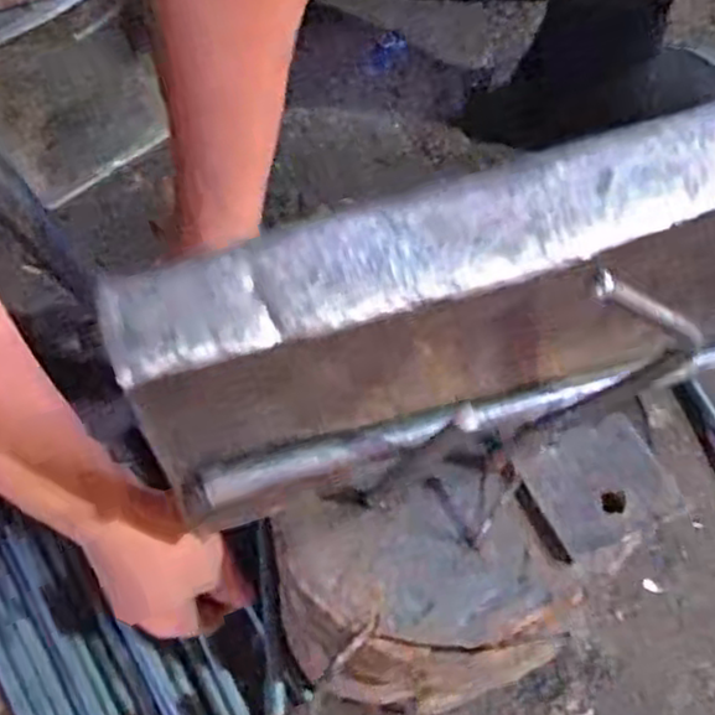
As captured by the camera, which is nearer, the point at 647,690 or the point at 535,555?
the point at 535,555

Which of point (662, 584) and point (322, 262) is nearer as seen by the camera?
point (322, 262)

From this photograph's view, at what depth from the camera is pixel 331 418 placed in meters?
0.343

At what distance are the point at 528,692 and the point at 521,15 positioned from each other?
0.572 m

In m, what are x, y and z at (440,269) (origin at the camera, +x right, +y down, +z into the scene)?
(0.027, -0.029, 0.284)

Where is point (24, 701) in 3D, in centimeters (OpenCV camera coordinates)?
(-22.3, 23.1, 54.9)

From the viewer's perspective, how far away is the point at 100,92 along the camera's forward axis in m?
0.664

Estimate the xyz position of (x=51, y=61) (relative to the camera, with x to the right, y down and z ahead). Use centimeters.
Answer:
(-22.2, -21.4, 61.4)

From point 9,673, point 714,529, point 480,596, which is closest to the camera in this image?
point 480,596

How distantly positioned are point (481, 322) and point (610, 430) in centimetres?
14.7

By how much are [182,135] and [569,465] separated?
0.244 meters

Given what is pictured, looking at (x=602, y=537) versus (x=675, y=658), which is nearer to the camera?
(x=602, y=537)

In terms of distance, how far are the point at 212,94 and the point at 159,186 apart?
0.379 m

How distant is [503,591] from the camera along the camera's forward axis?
402 mm

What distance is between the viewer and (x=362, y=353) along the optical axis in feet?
0.990

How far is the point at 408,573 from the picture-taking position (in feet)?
1.344

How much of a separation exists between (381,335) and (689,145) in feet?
0.424

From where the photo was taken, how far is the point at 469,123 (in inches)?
29.50

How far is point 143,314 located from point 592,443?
25.4 centimetres

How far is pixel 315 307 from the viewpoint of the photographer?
27.4 centimetres

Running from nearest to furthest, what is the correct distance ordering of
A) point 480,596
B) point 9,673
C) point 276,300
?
point 276,300
point 480,596
point 9,673

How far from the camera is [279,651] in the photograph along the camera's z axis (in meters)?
0.551

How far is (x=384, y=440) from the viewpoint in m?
0.359
